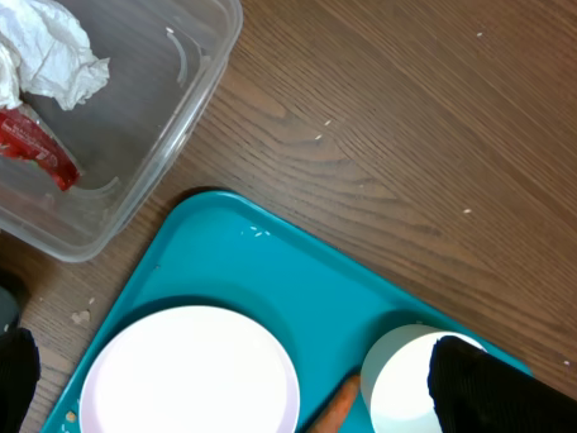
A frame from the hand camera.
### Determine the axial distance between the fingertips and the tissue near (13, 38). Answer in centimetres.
~22.5 centimetres

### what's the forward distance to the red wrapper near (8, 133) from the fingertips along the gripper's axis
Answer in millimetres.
~210 millimetres

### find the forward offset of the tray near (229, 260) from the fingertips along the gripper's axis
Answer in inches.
~9.1 inches

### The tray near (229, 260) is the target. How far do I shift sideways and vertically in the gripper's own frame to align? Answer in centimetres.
0.5 centimetres left, 12.8 centimetres down

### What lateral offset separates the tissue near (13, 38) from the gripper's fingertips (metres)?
0.150 metres left

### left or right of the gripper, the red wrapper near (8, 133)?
left

